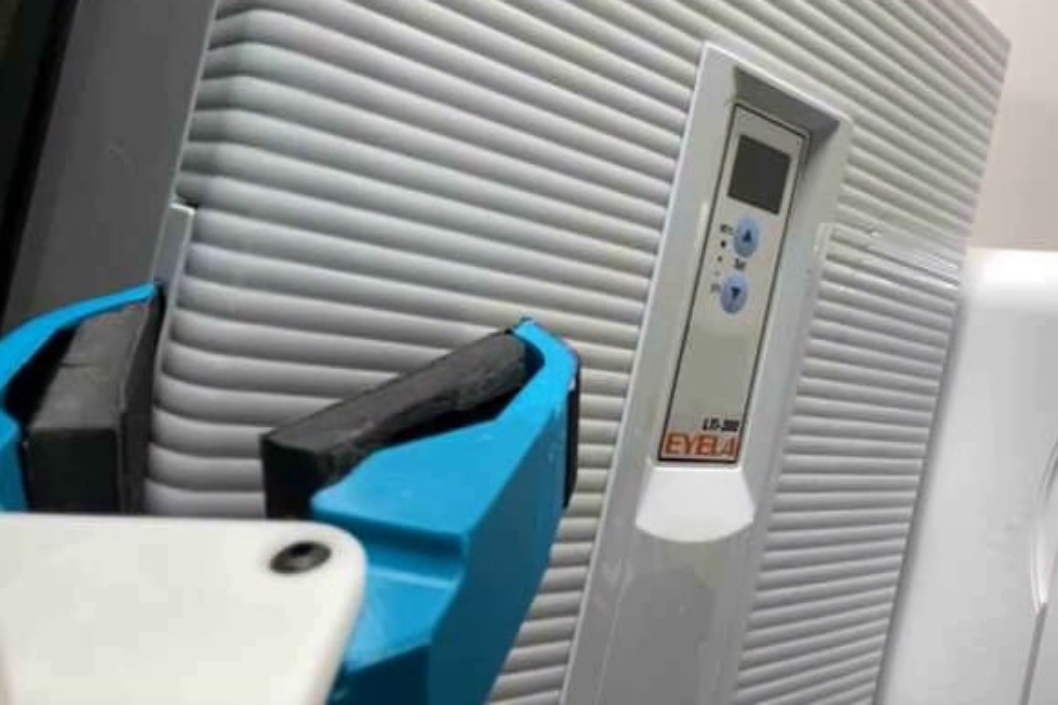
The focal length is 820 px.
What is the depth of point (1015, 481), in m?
0.309
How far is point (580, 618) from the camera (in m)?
0.220
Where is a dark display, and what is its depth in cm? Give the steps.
Location: (762, 167)
Opposite edges: (753, 205), (765, 145)
Apparent span = √((765 - 753)² + (205 - 145)²) = 61 px
Physical span ≈ 1.8 cm
Depth = focal length × physical span / apparent span = 820 × 1.8 / 61 = 24.2 cm
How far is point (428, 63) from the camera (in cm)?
17.1
